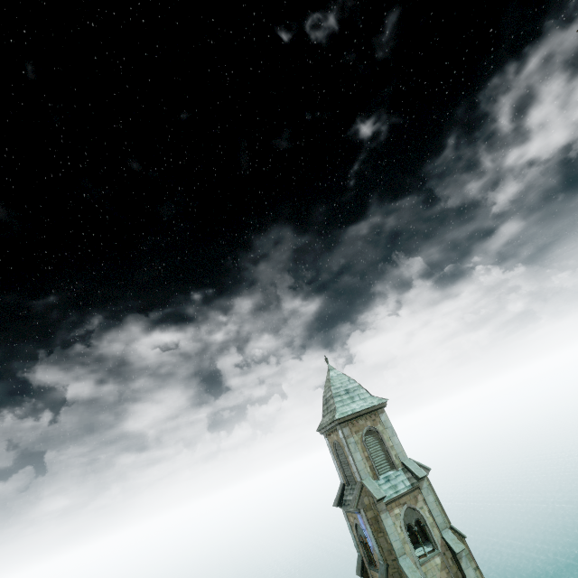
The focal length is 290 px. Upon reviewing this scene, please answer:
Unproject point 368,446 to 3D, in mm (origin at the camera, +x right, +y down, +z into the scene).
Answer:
(6887, 13735, 25188)

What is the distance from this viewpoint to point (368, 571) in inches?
926

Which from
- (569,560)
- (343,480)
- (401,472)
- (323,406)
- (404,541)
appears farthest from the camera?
(569,560)

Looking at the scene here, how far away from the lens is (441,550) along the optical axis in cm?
2127

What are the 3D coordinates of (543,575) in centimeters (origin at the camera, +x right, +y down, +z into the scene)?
(6818, 7689, 7750)

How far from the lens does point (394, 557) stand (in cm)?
2083

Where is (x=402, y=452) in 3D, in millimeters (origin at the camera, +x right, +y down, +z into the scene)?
(9970, 14340, 25422)

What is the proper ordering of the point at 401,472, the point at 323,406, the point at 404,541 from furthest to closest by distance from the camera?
the point at 323,406 > the point at 401,472 > the point at 404,541

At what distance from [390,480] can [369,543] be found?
185 inches

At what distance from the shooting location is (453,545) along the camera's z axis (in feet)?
69.5

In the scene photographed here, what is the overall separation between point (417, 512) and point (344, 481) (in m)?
6.54

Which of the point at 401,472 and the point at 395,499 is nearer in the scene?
the point at 395,499

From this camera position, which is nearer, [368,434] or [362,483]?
[362,483]

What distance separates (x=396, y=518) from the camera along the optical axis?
71.7ft

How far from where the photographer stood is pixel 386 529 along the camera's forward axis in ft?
69.9

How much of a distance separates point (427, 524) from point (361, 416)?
8.59 m

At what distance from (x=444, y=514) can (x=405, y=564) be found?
5569mm

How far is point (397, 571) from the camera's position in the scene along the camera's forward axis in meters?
20.5

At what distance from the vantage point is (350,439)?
82.7 ft

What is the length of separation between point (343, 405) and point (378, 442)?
4.13 m

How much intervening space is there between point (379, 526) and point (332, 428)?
24.9ft

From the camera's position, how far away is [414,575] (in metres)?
19.6
